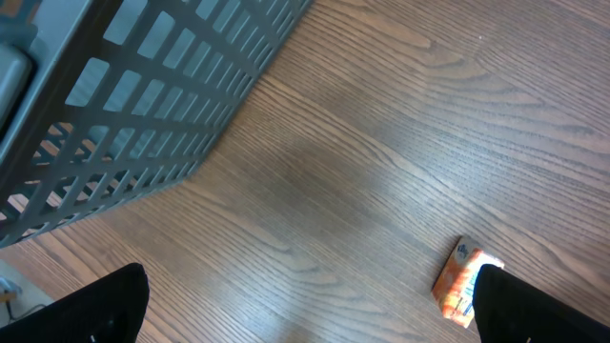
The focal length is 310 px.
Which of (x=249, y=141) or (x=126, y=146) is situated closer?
(x=126, y=146)

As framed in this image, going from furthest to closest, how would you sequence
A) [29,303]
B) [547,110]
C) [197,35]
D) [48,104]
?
[29,303], [547,110], [197,35], [48,104]

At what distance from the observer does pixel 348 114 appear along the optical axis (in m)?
0.355

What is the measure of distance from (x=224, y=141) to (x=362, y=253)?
213mm

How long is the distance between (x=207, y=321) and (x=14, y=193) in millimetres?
293

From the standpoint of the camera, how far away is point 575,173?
1.042 feet

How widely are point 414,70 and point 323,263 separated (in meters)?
0.242

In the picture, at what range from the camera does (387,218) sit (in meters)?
0.352

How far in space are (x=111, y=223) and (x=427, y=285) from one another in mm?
408

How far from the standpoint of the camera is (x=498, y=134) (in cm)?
32.9

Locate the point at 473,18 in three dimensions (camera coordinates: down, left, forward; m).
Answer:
(-0.166, -0.179, 0.329)

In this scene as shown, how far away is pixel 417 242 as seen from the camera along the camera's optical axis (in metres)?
0.347

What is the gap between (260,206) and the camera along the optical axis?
377 mm

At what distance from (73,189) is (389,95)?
300 millimetres

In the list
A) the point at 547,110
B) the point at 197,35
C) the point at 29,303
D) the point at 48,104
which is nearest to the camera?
the point at 48,104

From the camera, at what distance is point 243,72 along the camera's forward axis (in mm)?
309

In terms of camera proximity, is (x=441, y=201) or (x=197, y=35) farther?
(x=441, y=201)

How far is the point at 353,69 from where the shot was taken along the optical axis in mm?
352

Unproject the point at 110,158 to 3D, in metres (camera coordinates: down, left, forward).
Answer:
(-0.010, 0.136, 0.212)

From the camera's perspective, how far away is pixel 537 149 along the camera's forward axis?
0.323 m

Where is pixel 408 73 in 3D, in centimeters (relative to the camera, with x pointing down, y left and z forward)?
(-11.0, -11.3, 34.3)

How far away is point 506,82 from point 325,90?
19.3 cm

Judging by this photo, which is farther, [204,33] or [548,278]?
[548,278]
